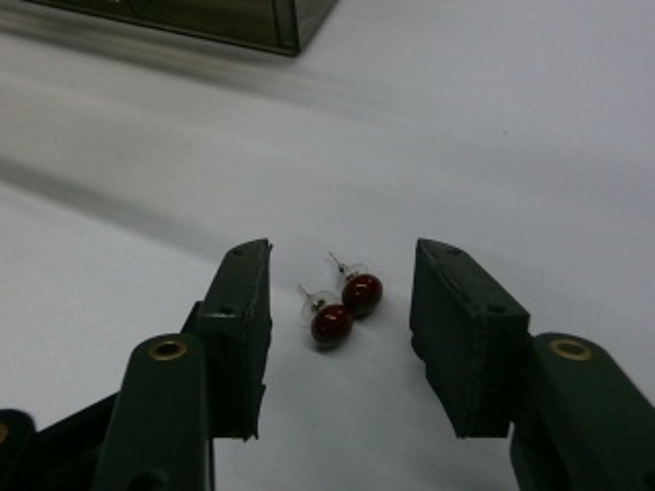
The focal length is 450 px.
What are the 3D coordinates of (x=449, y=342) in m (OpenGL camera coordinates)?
(0.021, -0.017, -0.080)

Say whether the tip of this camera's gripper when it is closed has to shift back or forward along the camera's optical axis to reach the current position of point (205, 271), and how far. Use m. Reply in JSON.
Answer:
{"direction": "forward", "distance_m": 0.018}

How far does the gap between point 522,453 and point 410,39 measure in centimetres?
15.9

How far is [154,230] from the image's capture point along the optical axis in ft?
0.458

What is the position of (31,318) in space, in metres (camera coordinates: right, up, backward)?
(-0.087, -0.021, -0.126)

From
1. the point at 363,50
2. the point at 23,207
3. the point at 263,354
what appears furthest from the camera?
the point at 363,50

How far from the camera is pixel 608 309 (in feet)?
0.388

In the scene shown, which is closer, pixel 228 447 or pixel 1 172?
pixel 228 447

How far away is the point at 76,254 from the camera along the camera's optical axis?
0.448ft

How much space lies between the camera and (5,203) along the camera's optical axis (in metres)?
0.149

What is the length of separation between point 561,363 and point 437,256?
30 mm

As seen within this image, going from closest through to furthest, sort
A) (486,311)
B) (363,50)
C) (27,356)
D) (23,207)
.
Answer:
(486,311), (27,356), (23,207), (363,50)

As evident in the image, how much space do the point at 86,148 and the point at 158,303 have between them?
0.245 ft

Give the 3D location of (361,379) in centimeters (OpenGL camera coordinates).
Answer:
(0.8, -3.4, -11.3)

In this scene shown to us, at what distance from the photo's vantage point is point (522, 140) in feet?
0.490

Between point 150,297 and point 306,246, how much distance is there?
48 millimetres

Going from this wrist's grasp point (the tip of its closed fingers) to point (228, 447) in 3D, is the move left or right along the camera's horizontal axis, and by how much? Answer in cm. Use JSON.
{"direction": "left", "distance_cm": 2.7}

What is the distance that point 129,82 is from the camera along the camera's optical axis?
0.582 ft

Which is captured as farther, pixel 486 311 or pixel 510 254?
pixel 510 254

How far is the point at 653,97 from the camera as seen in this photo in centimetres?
15.6

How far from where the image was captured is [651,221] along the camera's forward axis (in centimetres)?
13.1

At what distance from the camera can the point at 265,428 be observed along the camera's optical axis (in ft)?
0.353

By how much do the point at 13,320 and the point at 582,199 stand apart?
173 mm

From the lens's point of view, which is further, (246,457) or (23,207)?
(23,207)

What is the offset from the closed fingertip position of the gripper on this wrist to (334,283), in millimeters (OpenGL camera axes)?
(-1, -4, -14)

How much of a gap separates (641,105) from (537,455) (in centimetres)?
13.9

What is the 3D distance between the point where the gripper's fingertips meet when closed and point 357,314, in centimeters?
1.6
